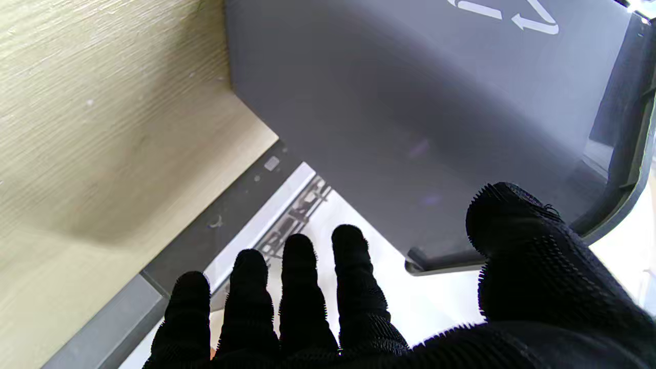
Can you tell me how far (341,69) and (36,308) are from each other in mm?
348

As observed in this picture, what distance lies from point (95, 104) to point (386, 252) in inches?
15.87

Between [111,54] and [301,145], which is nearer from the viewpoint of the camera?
[111,54]

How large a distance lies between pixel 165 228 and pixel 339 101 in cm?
31.3

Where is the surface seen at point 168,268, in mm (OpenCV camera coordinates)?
(-223, 123, 415)

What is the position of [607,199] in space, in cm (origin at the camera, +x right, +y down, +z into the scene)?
(12.8, 0.6, 12.2)

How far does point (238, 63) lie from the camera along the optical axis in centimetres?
23.7

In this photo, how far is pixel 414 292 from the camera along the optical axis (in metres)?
0.425

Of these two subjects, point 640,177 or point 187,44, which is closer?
point 640,177

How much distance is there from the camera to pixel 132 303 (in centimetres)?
39.4

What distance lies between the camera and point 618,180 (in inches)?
4.86

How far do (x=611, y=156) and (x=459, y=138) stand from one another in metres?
0.068

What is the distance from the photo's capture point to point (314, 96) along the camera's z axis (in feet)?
0.662

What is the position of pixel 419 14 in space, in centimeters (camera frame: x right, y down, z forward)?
(5.2, -8.9, 14.4)

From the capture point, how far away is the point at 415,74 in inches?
5.48

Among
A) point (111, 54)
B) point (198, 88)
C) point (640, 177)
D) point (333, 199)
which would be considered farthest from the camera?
point (333, 199)

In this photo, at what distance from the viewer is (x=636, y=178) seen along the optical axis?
121 millimetres

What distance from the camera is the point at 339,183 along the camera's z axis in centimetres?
25.6

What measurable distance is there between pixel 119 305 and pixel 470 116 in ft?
1.581

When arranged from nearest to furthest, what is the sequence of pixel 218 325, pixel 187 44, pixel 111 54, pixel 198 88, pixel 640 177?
pixel 640 177
pixel 111 54
pixel 187 44
pixel 198 88
pixel 218 325

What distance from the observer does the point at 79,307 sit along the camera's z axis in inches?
12.96

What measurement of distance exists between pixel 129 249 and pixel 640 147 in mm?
444

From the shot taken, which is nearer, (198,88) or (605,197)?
(605,197)
